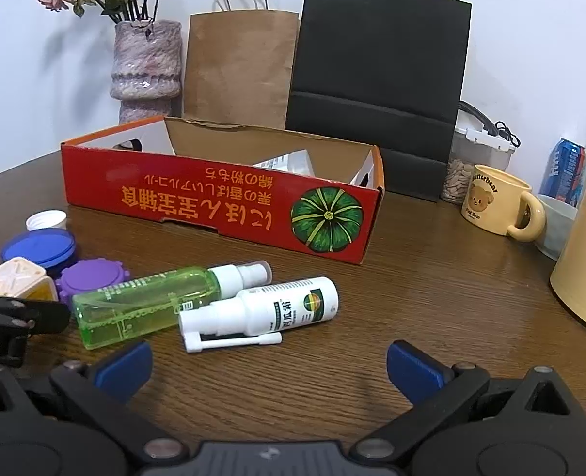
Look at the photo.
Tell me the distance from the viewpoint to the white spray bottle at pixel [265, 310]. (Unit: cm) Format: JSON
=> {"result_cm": 20.0}
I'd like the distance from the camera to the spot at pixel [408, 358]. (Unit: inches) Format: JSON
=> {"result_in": 4.5}
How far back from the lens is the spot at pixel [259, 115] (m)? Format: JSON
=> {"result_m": 0.578}
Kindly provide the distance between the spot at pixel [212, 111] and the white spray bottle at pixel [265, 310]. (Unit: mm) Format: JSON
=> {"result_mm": 496}
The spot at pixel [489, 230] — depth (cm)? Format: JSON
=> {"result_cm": 45.4}
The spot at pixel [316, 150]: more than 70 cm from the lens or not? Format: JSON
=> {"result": false}
